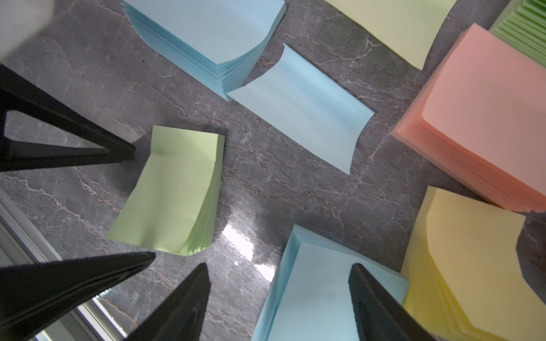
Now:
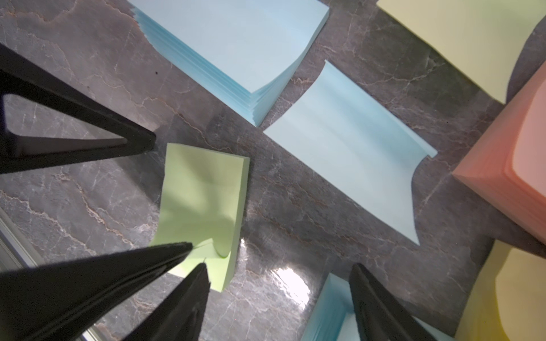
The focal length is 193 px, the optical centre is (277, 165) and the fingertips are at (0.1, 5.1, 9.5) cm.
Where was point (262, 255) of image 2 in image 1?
[236, 213]
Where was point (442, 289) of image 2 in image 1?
[388, 232]
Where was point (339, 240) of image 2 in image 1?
[301, 196]
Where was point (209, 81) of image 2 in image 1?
[186, 61]
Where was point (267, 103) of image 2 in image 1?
[237, 80]
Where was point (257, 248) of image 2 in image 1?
[232, 208]
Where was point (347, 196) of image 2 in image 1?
[307, 157]
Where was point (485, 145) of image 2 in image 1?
[413, 107]
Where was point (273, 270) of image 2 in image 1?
[246, 225]
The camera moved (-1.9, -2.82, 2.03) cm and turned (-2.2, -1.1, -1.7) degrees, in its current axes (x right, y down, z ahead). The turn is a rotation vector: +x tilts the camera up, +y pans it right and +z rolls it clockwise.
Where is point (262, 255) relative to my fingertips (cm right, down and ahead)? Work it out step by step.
Match in image 1: (236, 213)
Lens distortion: small
With the camera's turn undone = (236, 213) rotated by (2.2, 1.1, 1.7) degrees = (239, 204)
Parallax in y = 204 - 255 = -51 px
Pixels from centre = 204 - 165 = 39 px
Depth = (focal length * move down - pixels from centre * move ahead) / parallax = (193 * (-2.82) - 39 * 2.03) / (-51) = (-544.26 - 79.17) / (-51) = -623.43 / (-51) = 12.2 cm
Right of the camera ≈ -1.0 cm
Down from the camera ≈ 5.3 cm
Offset = (right, down, depth) - fingertips = (-1.0, 5.3, 12.2) - (0.1, 5.1, 9.5) = (-1.1, 0.2, 2.7) cm
Is that point where the fingertips would close? no
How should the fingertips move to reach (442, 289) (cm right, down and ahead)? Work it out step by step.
Match in image 1: (388, 232)
Lens distortion: small
With the camera's turn undone = (388, 232) rotated by (2.2, 1.1, 1.7) degrees = (390, 228)
Parallax in y = 228 - 289 = -61 px
Pixels from centre = 228 - 165 = 63 px
Depth = (focal length * move down - pixels from centre * move ahead) / parallax = (193 * (-2.82) - 63 * 2.03) / (-61) = (-544.26 - 127.89) / (-61) = -672.15 / (-61) = 11.0 cm
Right of the camera ≈ 9.4 cm
Down from the camera ≈ 6.7 cm
Offset = (right, down, depth) - fingertips = (9.4, 6.7, 11.0) - (0.1, 5.1, 9.5) = (9.3, 1.6, 1.5) cm
Is that point where the fingertips would close? no
